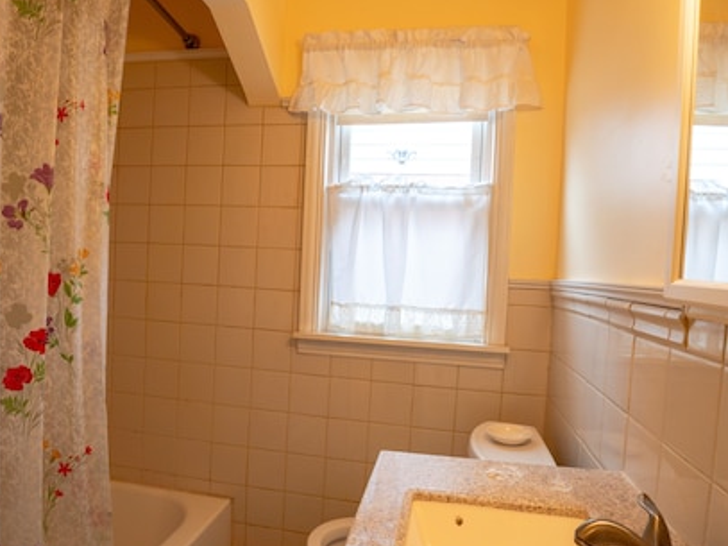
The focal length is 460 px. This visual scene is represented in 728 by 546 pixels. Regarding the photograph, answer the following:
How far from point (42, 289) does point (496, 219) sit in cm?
140

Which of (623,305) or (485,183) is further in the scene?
(485,183)

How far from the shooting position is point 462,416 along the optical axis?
5.47 feet

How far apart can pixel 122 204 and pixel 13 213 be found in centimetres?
91

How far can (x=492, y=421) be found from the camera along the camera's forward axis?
1.64 meters

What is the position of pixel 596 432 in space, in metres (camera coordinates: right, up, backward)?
(0.55, -0.38, -1.11)

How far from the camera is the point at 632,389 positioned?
919 mm

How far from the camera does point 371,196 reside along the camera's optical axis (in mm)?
1746

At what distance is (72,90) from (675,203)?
1362 millimetres

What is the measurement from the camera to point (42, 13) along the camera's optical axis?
3.54 ft

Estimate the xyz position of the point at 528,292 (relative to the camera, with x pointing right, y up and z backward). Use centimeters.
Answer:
(58, -7, -167)

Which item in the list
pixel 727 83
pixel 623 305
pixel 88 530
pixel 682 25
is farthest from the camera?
pixel 88 530

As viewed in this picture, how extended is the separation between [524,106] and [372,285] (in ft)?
2.70

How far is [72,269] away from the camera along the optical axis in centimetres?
117

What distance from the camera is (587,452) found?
1.17 m

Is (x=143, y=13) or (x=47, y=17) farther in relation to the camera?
(x=143, y=13)

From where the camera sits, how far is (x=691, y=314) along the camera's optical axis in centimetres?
72

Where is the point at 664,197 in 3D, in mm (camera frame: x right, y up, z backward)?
(539, 133, -861)

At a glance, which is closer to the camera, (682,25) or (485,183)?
(682,25)

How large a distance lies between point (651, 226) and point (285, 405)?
1.35 metres

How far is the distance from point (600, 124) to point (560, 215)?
41cm

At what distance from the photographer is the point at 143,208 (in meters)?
1.88

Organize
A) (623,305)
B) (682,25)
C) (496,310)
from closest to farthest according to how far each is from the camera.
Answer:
(682,25)
(623,305)
(496,310)
